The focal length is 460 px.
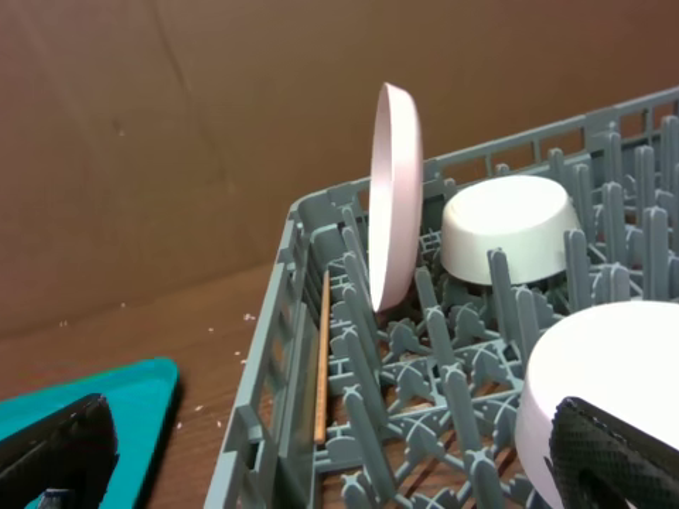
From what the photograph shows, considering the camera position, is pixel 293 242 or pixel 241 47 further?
pixel 241 47

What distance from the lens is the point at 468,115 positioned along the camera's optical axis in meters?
0.58

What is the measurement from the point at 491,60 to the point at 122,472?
1.877 feet

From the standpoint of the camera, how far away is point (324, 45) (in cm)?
53.3

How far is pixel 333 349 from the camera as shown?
384 mm

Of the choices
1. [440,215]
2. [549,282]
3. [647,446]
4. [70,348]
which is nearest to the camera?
[647,446]

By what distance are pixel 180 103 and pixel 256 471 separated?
46.7 cm

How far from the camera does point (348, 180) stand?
0.60 m

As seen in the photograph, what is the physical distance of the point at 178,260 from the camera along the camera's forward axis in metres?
0.65

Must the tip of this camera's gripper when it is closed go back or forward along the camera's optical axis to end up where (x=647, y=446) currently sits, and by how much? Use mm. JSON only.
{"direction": "back", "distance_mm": 24}

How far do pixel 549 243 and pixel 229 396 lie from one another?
0.966 ft

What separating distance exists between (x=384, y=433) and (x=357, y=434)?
7.9 cm

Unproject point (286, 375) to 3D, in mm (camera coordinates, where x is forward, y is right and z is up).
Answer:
(308, -36, -81)

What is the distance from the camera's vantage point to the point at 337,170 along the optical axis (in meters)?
0.60

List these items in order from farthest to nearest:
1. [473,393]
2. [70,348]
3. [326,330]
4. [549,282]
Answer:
1. [70,348]
2. [326,330]
3. [549,282]
4. [473,393]

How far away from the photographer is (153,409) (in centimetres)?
42.1

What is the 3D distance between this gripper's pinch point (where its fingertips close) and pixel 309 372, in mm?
260

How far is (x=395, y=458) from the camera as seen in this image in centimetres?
29.7

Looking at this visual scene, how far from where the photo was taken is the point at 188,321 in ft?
1.83

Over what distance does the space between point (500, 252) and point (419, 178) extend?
7.6cm

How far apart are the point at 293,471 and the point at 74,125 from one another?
51.2 centimetres

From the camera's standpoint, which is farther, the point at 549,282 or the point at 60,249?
the point at 60,249

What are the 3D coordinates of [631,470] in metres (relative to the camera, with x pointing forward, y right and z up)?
(0.071, 0.045, -0.033)

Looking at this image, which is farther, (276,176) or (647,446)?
(276,176)

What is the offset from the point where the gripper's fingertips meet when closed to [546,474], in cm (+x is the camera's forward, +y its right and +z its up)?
(10.3, 9.1, -6.0)

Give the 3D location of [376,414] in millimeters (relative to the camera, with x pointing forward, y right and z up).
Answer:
(304, 25, -106)

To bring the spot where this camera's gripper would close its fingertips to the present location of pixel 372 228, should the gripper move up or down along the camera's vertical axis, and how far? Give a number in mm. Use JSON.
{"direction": "up", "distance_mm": 61}
